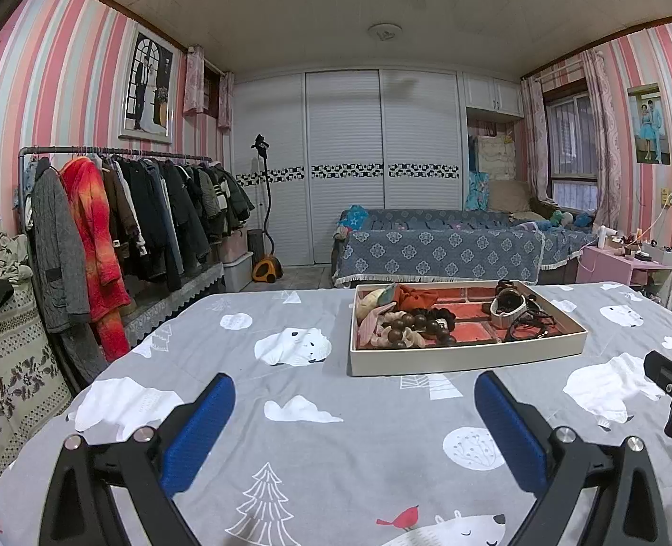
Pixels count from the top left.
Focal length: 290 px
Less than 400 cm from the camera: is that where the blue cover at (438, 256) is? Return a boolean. True
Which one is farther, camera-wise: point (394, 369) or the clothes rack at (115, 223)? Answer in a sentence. When point (394, 369) and the clothes rack at (115, 223) are compared by camera distance, the farther is the clothes rack at (115, 223).
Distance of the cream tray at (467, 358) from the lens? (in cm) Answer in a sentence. The distance between the lens and the cream tray at (467, 358) is 30.9 cm.
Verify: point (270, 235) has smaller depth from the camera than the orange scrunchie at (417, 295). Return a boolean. False
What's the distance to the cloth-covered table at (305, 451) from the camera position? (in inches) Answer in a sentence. The cloth-covered table at (305, 451) has a depth from the camera of 8.7 in.
